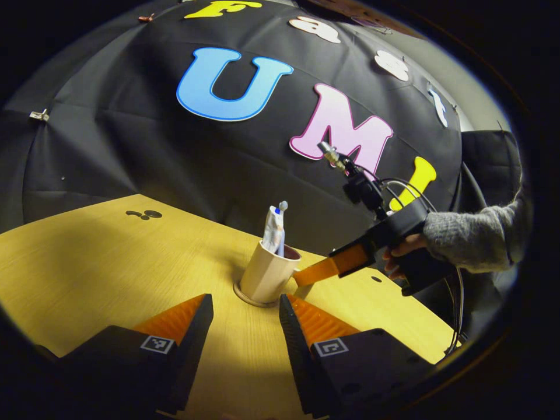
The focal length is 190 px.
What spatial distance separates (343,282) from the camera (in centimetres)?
52.8

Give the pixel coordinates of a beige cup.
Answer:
(265, 273)

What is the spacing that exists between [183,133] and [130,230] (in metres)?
0.35

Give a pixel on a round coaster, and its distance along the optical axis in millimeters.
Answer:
[243, 297], 256 millimeters

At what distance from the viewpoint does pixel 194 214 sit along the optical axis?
0.59 m

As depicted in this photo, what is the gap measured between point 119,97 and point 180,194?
1.562 feet

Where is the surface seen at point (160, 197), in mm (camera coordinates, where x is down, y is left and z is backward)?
(-51, 405, -541)

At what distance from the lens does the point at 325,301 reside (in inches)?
13.74

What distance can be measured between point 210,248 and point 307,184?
366 millimetres

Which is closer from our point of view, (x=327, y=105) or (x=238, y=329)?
(x=238, y=329)

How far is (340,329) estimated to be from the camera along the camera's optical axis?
87 millimetres

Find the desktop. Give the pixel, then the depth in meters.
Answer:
(111, 262), 0.176 meters

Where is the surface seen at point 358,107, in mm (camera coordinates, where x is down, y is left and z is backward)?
(-399, -291, -521)

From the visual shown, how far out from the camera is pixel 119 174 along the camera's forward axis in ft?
1.47

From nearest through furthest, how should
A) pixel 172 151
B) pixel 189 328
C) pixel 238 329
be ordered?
pixel 189 328 → pixel 238 329 → pixel 172 151

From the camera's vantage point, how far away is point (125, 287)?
0.508 feet

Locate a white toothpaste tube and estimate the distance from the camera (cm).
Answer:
[273, 228], 29.2 cm

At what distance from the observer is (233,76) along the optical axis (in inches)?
16.04

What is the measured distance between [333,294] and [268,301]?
210 mm

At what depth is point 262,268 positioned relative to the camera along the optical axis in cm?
25.8

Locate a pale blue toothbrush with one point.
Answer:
[283,205]

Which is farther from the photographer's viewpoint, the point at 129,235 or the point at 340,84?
the point at 340,84
